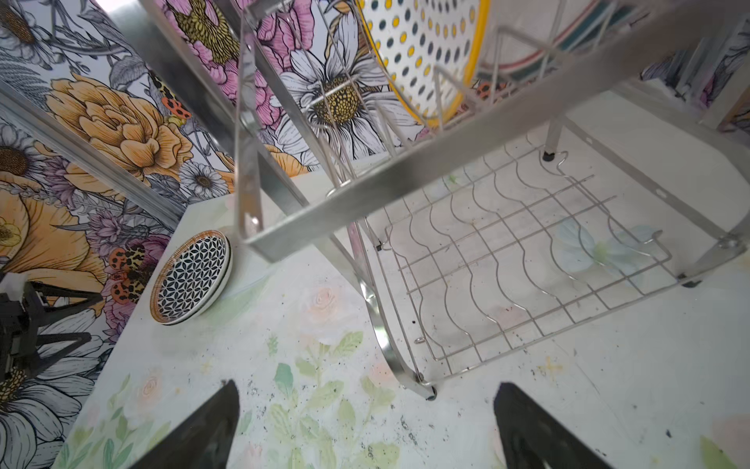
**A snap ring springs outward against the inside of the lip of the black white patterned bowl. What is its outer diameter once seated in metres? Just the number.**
0.193

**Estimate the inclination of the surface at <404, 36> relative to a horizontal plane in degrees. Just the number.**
46

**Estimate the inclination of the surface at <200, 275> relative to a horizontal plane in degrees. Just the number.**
1

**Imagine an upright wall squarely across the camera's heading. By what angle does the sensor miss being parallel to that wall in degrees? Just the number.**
50

